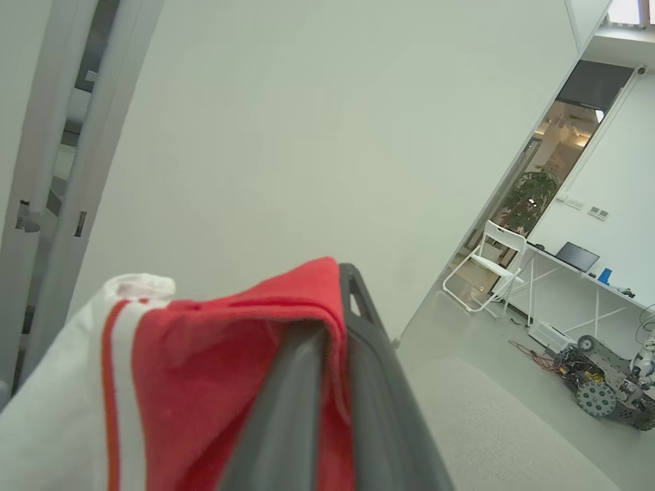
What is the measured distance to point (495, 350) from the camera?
2.483m

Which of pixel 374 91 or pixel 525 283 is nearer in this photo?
pixel 374 91

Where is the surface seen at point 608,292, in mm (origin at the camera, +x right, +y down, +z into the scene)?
(2611, 436, 3063)

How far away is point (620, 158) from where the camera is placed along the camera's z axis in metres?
3.162

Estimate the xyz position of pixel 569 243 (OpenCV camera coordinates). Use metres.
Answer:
(2.461, -0.016, 3.379)

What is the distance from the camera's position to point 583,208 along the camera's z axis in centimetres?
334.9

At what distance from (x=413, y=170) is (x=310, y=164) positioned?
286 mm

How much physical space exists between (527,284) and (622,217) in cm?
105.3

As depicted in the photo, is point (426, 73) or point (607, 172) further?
point (607, 172)

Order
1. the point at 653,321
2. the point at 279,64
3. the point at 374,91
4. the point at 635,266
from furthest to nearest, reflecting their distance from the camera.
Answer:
the point at 635,266, the point at 653,321, the point at 374,91, the point at 279,64

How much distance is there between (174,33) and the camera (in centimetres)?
36.8

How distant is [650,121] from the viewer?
2.997 metres

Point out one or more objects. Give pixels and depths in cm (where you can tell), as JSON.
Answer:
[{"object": "red garment", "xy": [209, 368]}, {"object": "white wall", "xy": [297, 102], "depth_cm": 50.1}, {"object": "folding chair", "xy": [490, 262]}]

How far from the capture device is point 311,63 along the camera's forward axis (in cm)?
48.0

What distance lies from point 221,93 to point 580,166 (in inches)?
161.19

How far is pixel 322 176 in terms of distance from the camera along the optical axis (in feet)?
1.987

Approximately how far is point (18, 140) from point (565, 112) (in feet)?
15.249

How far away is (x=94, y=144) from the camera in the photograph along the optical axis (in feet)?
1.275
